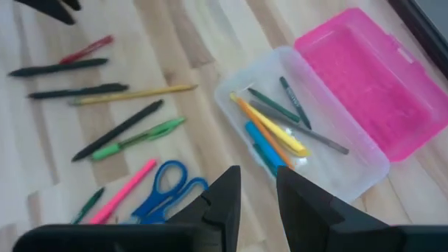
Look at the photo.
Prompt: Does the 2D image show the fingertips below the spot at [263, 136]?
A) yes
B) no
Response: A) yes

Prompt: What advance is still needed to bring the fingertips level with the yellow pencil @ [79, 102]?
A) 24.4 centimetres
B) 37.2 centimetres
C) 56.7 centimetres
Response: A) 24.4 centimetres

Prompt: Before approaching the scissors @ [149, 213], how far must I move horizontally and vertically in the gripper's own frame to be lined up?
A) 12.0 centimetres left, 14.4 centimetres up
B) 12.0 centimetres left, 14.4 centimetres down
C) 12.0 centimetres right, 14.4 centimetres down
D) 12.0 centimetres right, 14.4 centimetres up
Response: B) 12.0 centimetres left, 14.4 centimetres down

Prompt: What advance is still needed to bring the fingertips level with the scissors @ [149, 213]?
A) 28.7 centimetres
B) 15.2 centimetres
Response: B) 15.2 centimetres

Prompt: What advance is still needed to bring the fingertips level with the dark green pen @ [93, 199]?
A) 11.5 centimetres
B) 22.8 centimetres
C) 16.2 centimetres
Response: C) 16.2 centimetres

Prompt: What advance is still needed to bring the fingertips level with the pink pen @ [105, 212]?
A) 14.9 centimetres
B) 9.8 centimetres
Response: A) 14.9 centimetres

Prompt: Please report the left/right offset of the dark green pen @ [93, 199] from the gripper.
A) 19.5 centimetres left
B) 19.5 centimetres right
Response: A) 19.5 centimetres left

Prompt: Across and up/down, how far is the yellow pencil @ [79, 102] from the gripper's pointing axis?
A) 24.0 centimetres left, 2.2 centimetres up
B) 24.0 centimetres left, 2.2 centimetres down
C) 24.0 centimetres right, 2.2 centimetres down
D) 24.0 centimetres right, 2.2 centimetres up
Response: B) 24.0 centimetres left, 2.2 centimetres down

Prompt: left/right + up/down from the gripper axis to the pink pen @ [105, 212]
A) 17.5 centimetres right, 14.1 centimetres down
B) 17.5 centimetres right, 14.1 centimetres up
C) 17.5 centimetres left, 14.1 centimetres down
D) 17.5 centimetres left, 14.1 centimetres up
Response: C) 17.5 centimetres left, 14.1 centimetres down

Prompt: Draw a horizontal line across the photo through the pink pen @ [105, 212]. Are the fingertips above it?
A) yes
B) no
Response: A) yes

